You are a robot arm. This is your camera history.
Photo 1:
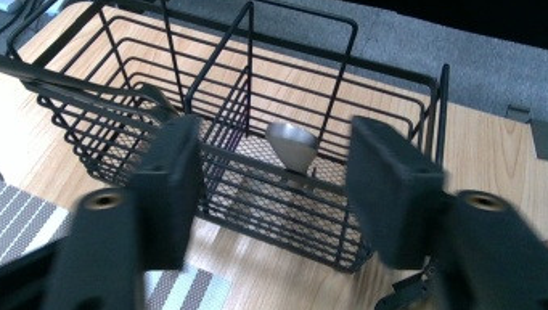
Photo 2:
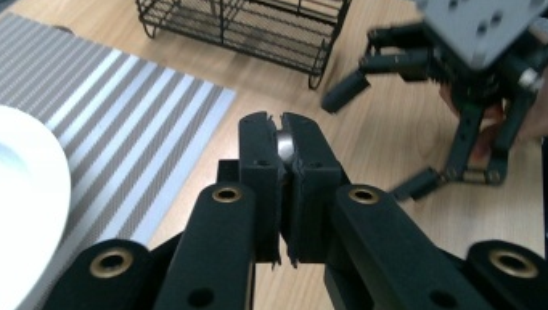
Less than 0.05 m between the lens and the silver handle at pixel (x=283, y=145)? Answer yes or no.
no
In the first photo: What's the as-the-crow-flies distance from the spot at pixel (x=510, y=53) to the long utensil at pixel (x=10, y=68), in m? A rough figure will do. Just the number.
1.63
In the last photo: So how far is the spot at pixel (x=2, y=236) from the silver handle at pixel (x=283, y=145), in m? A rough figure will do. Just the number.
0.27
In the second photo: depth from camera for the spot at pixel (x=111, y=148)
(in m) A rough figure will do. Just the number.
0.31
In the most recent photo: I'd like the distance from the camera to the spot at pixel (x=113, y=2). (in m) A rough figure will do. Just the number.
0.41
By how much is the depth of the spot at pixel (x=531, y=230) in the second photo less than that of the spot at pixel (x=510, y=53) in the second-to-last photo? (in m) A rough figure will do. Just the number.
1.07
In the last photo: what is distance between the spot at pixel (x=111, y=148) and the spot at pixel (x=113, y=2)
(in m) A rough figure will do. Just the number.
0.21
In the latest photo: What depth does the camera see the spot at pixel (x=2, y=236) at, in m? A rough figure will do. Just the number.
0.25
